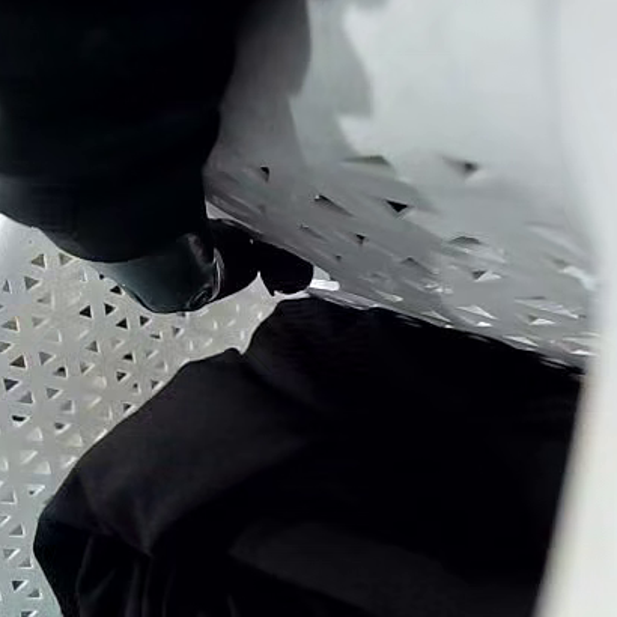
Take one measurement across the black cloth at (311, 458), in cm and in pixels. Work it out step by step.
Real size ≈ 16.3 cm
Endpoints: (83, 458), (565, 458)
Size in the image = 565 - 83 = 482 px
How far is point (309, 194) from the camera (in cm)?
7.9
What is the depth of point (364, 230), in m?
0.085
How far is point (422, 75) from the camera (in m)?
0.047
